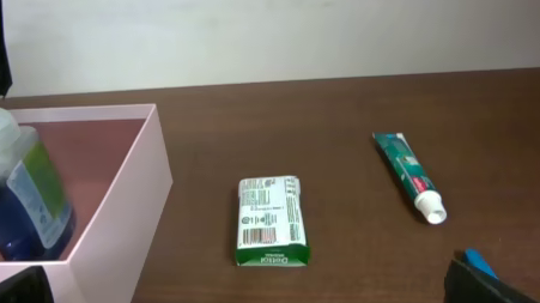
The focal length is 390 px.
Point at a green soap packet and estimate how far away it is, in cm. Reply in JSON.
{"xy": [271, 246], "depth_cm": 29.1}
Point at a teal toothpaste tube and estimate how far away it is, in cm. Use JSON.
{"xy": [420, 188], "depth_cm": 34.1}
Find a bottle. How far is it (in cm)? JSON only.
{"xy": [7, 182], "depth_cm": 30.6}
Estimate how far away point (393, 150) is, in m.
0.402
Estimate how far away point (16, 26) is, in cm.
59.9
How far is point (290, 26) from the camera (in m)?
0.573
